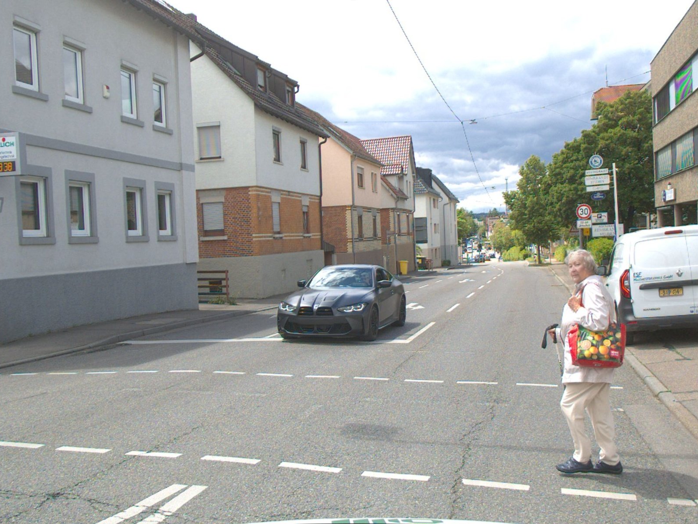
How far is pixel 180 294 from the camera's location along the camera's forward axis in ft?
70.7

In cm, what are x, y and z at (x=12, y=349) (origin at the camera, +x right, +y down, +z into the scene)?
(-668, 164, 1401)

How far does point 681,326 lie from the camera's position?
429 inches

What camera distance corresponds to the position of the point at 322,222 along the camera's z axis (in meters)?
43.3

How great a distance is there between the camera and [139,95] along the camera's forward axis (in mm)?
19854

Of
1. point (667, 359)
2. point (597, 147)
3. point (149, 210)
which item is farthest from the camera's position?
point (597, 147)

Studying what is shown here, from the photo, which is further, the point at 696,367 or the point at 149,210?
the point at 149,210

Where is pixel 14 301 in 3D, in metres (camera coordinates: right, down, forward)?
(-6.98, 0.79, 14.70)

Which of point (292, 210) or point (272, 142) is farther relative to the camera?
point (292, 210)

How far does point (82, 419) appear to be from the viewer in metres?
7.09

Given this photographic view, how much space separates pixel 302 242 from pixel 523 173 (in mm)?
47221

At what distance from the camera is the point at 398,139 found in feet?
203

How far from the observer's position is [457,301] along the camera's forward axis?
76.4 ft

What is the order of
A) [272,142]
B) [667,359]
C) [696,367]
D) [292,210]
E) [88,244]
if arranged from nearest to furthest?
[696,367]
[667,359]
[88,244]
[272,142]
[292,210]

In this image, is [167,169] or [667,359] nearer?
[667,359]

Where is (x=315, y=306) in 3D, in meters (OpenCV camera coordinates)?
(-0.62, 0.79, 13.09)

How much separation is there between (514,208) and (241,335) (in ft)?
209

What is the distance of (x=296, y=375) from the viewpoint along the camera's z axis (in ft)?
31.3

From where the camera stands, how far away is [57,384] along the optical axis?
957cm

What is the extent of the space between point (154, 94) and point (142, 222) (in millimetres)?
3620

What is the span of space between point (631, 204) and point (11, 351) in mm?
38574

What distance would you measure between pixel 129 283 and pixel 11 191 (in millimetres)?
4743

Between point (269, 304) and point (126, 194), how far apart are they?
800 centimetres
